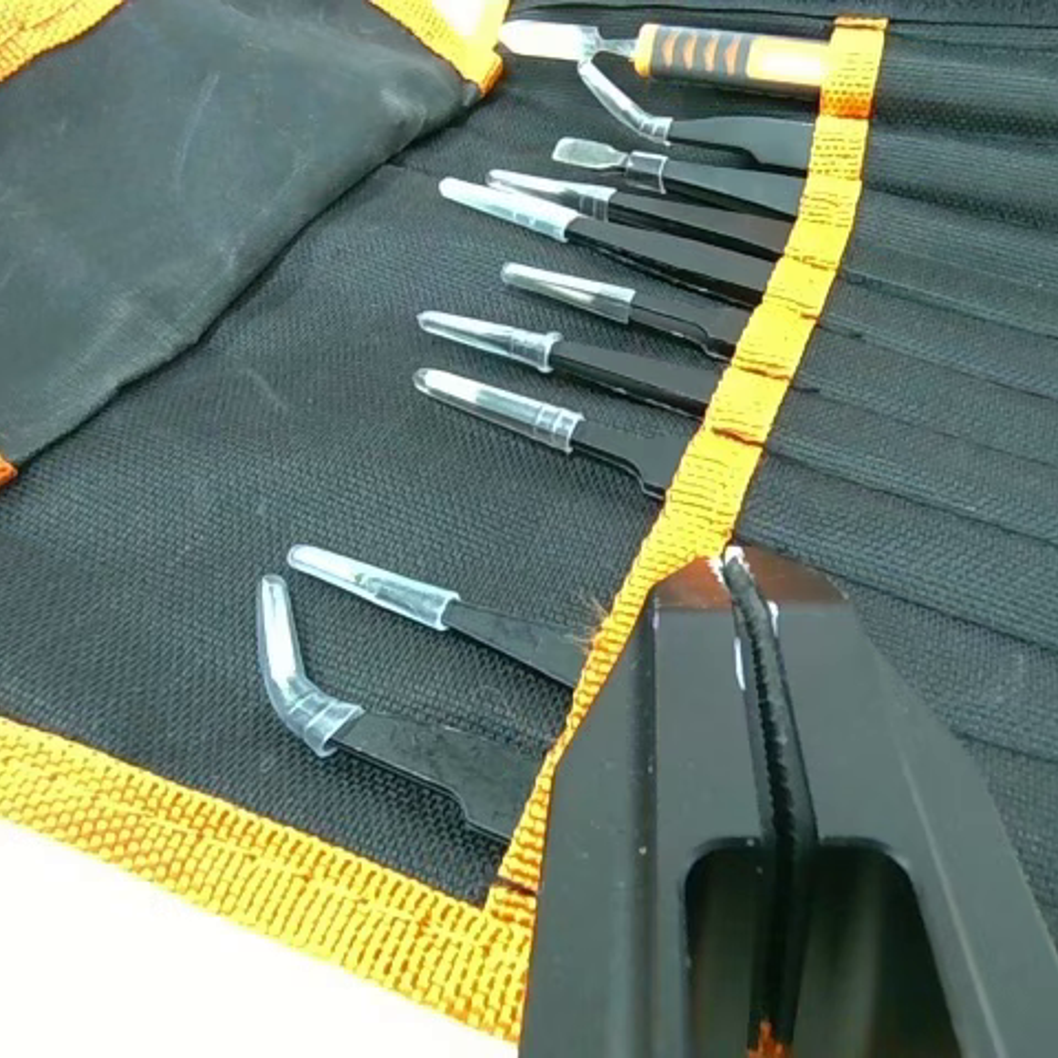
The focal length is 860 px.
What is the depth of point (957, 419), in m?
0.124
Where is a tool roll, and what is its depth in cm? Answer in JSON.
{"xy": [968, 417], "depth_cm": 12.4}
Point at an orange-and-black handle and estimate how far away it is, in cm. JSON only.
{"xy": [715, 56], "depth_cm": 16.5}
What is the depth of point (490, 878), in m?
0.088
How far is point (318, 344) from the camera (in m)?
0.135
